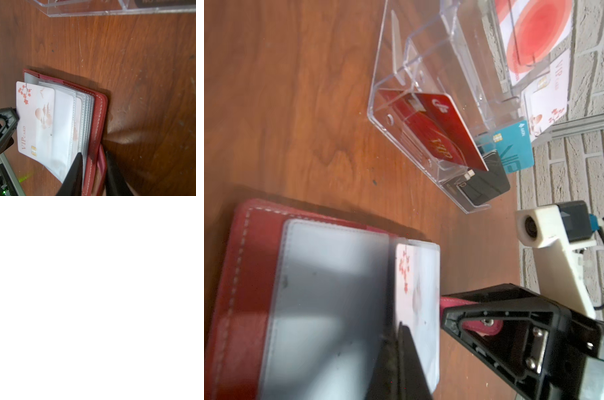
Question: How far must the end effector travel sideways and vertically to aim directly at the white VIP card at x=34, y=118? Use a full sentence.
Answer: The alignment correction needed for the white VIP card at x=34, y=118 in the gripper's own frame is 6.3 cm to the left and 1.1 cm up.

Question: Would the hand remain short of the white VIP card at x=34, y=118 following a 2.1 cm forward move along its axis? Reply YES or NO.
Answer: YES.

